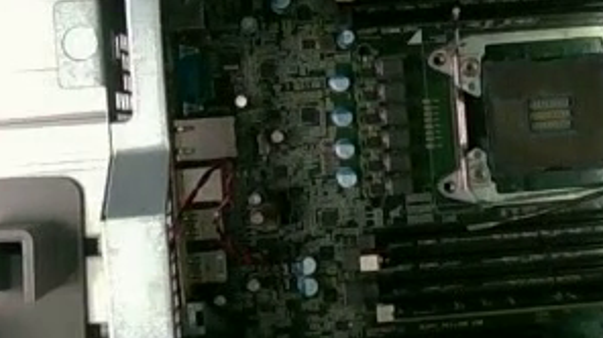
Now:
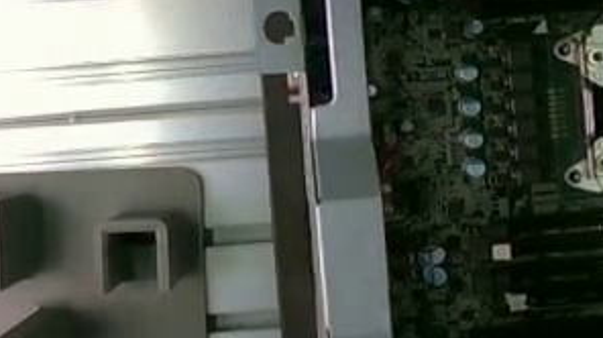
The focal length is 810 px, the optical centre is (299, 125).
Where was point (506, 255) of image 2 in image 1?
[374, 266]
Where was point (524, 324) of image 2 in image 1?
[398, 335]
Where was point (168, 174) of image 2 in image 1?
[48, 183]
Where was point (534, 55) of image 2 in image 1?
[407, 66]
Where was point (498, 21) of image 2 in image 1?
[372, 31]
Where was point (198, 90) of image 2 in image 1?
[79, 100]
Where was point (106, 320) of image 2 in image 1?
out of view
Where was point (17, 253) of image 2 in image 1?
out of view
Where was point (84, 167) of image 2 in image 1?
out of view
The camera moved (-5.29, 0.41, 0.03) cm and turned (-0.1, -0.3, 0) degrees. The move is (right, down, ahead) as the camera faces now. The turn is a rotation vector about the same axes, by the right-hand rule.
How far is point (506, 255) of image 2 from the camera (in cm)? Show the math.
Same point in image 1: (374, 266)
Lens distortion: small
Corrected for the turn = (374, 266) rotated by (0.1, 0.3, 0) degrees = (378, 265)
Disparity in x = 378 - 506 = -128 px
Pixels from centre = 378 - 299 = 79 px
Depth = (focal length · move right - pixels from centre · move ahead) / disparity = (810 · (-5.29) - 79 · 0.03) / (-128) = (-4284.9 - 2.37) / (-128) = -4287.27 / (-128) = 33.5 cm
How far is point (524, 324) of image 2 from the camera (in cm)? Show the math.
Same point in image 1: (398, 335)
Lens distortion: small
Corrected for the turn = (398, 335) rotated by (0.1, 0.3, 0) degrees = (402, 334)
Disparity in x = 402 - 524 = -122 px
Pixels from centre = 402 - 299 = 103 px
Depth = (focal length · move right - pixels from centre · move ahead) / disparity = (810 · (-5.29) - 103 · 0.03) / (-122) = (-4284.9 - 3.09) / (-122) = -4287.99 / (-122) = 35.1 cm
